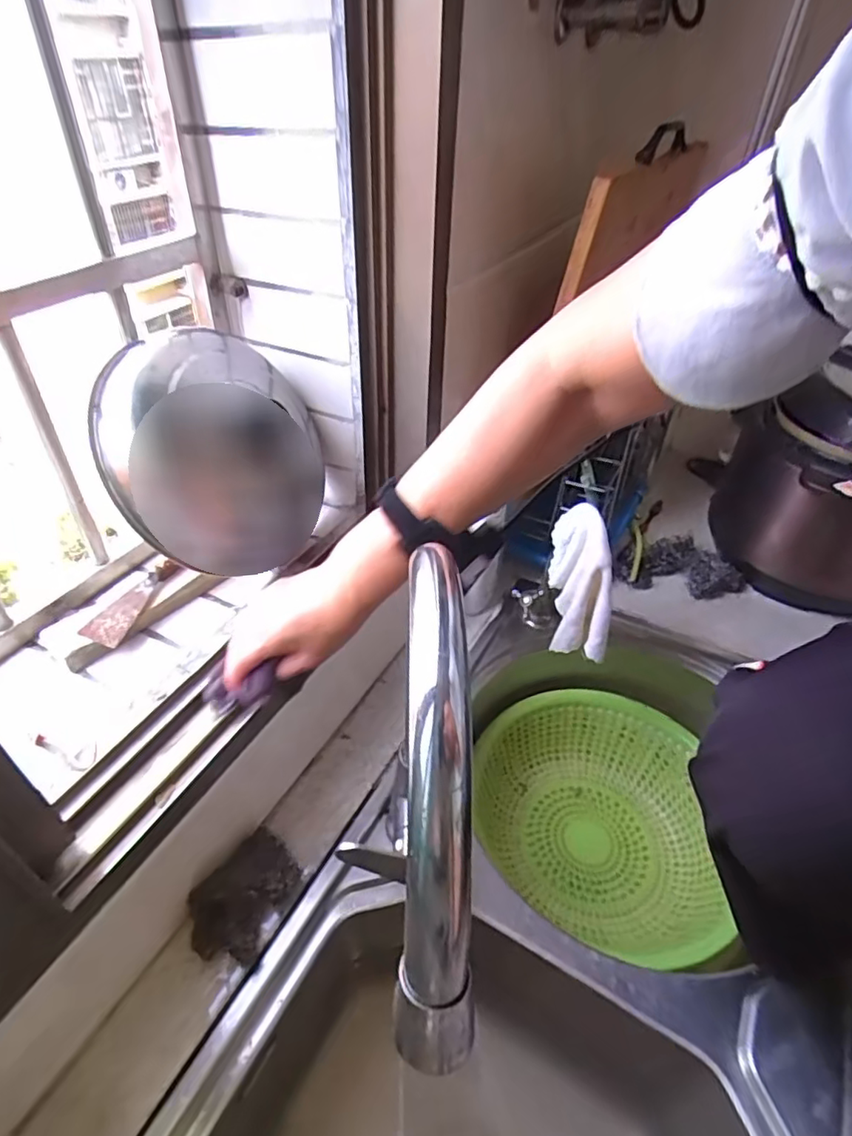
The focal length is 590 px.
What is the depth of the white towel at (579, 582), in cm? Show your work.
Edges: (586, 502), (586, 659)
Actual size ~ 16.2 cm
Size in the image = 659 - 502 = 157 px
Depth = focal length * actual size / size in the image = 590 * 16.2 / 157 = 60.9 cm
